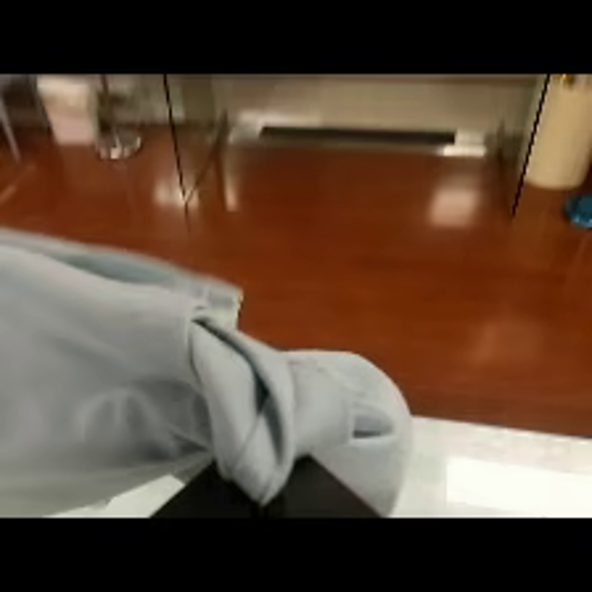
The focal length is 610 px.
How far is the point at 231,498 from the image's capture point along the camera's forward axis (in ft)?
0.46

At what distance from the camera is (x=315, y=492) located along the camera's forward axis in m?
0.14

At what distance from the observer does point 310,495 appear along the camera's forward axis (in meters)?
0.14
